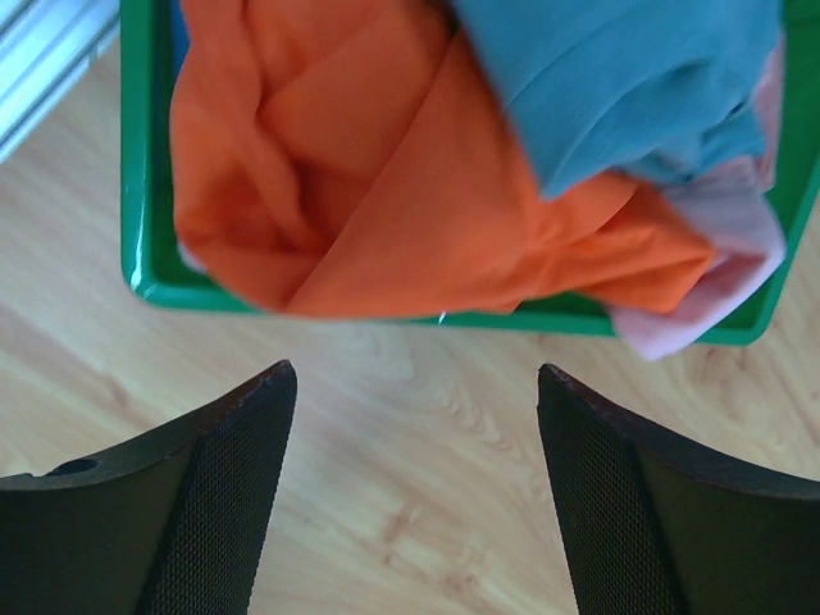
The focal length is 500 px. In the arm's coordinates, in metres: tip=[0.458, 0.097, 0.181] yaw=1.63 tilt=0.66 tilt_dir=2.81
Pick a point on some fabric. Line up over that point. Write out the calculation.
Fabric: at (638, 86)
Going straight down, the gripper lands at: (339, 278)
Gap right in the picture ≈ 0.074 m
Gap up in the picture ≈ 0.087 m
Picture right, in the arm's axes = (cos(yaw), sin(yaw)) = (cos(1.63), sin(1.63)) = (-0.059, 0.998)
Picture up, in the arm's axes = (-sin(yaw), cos(yaw)) = (-0.998, -0.059)
Move = gap right × picture right + gap up × picture up = 0.074 × (-0.059, 0.998) + 0.087 × (-0.998, -0.059) = (-0.091, 0.069) m
New position = tip + move = (0.458, 0.097) + (-0.091, 0.069) = (0.367, 0.166) m
Distance to move = √((-0.091)² + 0.069²) = 0.114 m
Lined up before moving (within 0.02 m)? 0.114 ≥ 0.02, so no
